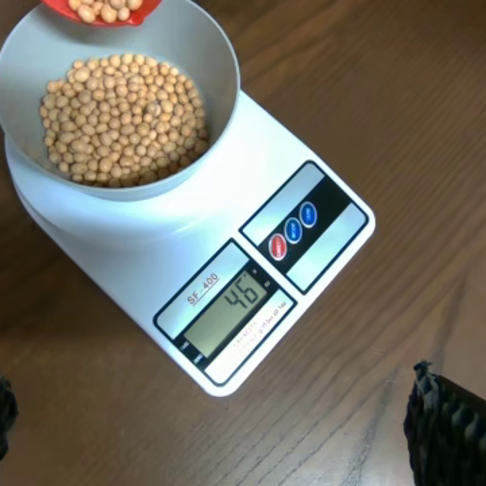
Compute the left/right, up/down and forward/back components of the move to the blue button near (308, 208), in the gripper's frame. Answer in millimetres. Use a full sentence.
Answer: Measured from the fingertips in the end effector's frame, the blue button near (308, 208) lies 58 mm to the right, 29 mm down and 184 mm forward.
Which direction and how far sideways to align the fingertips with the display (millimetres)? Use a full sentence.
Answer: I need to move sideways to line up with the display, and the move is 15 mm to the right.
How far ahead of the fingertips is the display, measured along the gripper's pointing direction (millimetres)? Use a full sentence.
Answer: The approach-axis offset between the TCP and the display is 144 mm.
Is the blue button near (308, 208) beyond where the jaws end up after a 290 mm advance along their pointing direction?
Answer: no
